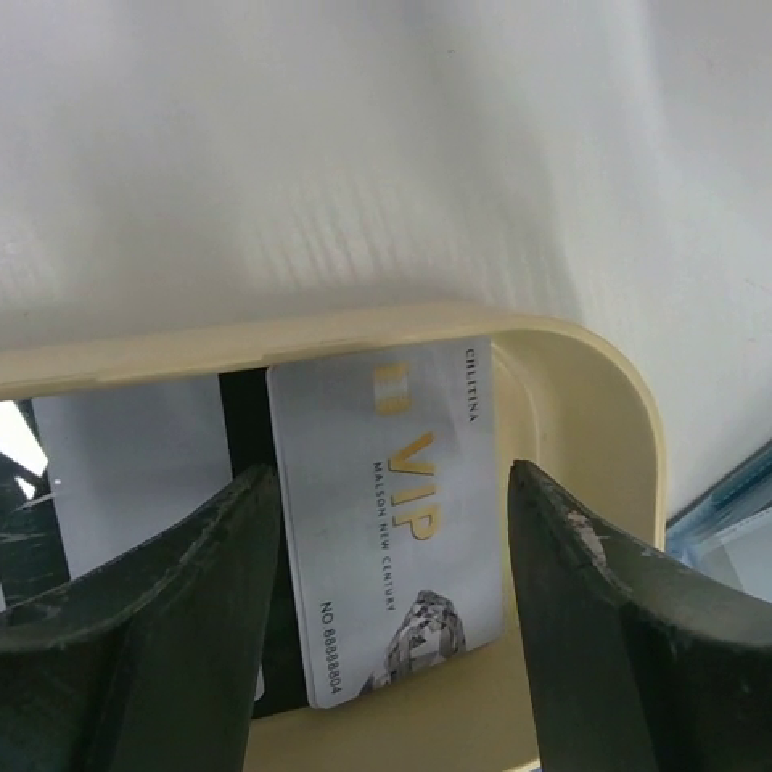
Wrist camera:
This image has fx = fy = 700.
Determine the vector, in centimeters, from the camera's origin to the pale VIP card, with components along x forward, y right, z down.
[15.9, -0.4, 0.6]
